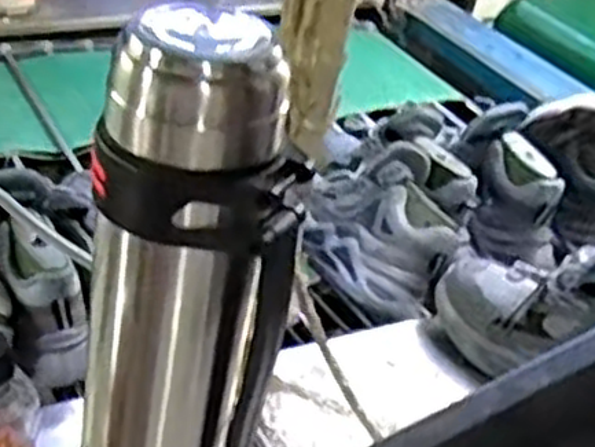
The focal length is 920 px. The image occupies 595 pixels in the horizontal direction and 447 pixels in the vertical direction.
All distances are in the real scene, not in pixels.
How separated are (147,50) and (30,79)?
996 mm

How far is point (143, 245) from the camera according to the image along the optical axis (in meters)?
0.564

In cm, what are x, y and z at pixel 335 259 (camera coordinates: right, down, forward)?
(4.1, 4.0, 103.3)

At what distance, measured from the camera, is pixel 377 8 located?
5.907 ft

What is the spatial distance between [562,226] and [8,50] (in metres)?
0.851

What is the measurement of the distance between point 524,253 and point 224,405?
0.607 metres

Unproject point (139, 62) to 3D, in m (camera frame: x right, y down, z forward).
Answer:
(-0.088, -0.089, 0.516)

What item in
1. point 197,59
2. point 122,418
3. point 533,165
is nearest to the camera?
point 197,59

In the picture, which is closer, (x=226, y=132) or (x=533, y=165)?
(x=226, y=132)

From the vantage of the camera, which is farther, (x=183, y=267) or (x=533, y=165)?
(x=533, y=165)

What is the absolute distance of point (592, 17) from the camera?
196.2 cm

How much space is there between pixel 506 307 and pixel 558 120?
381 millimetres

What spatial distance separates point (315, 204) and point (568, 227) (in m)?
0.327

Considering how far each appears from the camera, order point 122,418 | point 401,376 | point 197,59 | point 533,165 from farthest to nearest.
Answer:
point 533,165 → point 401,376 → point 122,418 → point 197,59

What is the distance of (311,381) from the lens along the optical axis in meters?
0.902

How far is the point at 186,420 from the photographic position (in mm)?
635

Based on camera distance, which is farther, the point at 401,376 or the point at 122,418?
the point at 401,376

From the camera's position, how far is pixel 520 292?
3.006 ft

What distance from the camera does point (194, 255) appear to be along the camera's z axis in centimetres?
56.5

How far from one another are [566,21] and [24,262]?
56.71 inches

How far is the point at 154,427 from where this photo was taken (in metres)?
0.637

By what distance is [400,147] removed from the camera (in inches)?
42.48

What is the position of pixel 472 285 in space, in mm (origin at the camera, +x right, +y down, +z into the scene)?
(172, 63, 958)
